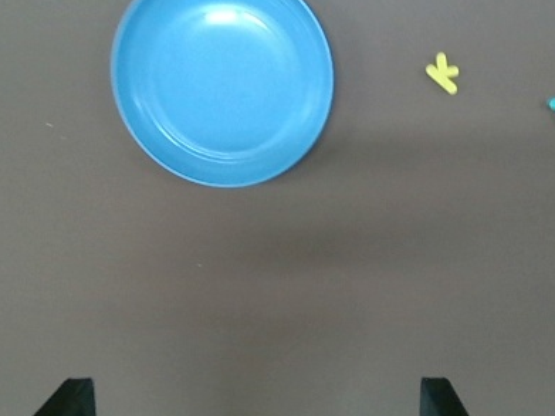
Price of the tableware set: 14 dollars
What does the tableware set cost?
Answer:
The tableware set costs 14 dollars.
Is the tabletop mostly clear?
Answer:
Yes, most of the tabletop is empty.
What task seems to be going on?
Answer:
The gripper seems to be getting ready to pick up or move something on the table, though it isn't holding anything in view.
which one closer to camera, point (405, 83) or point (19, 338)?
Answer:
Point (405, 83)
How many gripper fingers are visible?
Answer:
Two fingers.
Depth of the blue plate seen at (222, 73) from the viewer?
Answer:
49.8 centimetres
